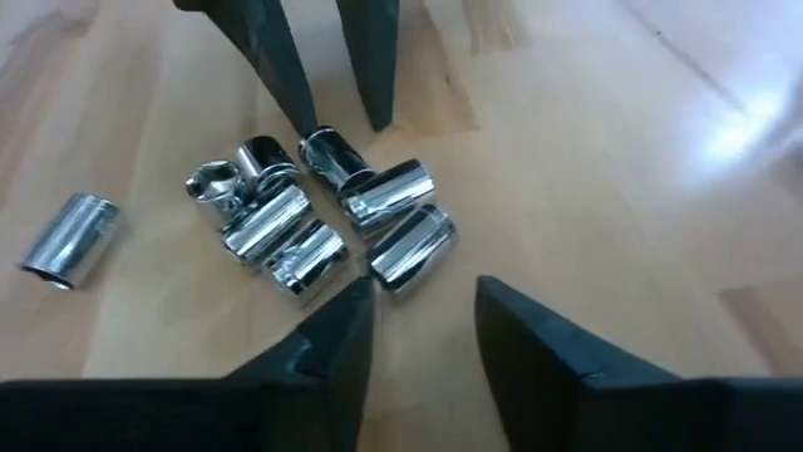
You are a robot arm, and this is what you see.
1. Roughly how long would you say the silver socket at (68, 249) is?
Approx. 2.8 centimeters.
2. How far away from the viewer does the silver socket at (68, 249) sit?
Approx. 11.7 centimeters.
